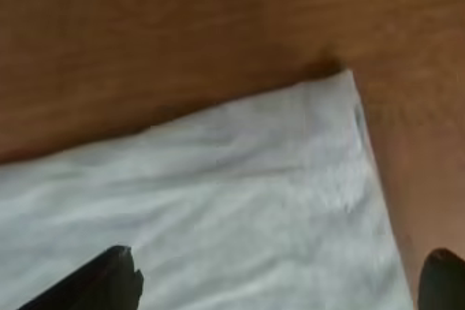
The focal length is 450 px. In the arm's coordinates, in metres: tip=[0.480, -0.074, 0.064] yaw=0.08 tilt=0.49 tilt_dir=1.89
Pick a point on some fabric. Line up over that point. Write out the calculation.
Fabric: pixel (237, 193)
Where the gripper would land: (301, 210)
Offset right in the image ~ -0.024 m
Offset up in the image ~ 0.006 m
Image right, in the arm's axes = (cos(yaw), sin(yaw)) = (cos(0.08), sin(0.08)) = (0.997, 0.080)
Image up, in the arm's axes = (-sin(yaw), cos(yaw)) = (-0.080, 0.997)
Move = offset right * image right + offset up * image up = -0.024 * (0.997, 0.080) + 0.006 * (-0.080, 0.997) = (-0.024, 0.004) m
Goal = tip + move = (0.480, -0.074) + (-0.024, 0.004) = (0.456, -0.070) m
Length of the move = sqrt((-0.024)**2 + 0.004**2) = 0.024 m
Already lined up (within 0.02 m)? 0.024 >= 0.02, so no
